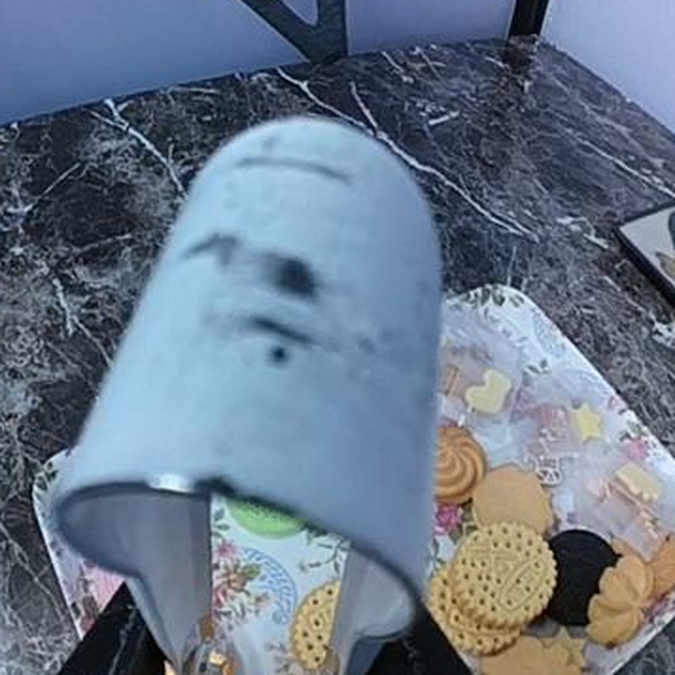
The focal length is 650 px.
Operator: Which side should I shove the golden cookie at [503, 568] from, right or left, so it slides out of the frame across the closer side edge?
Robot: left
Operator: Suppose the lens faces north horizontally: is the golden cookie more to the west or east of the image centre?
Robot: east
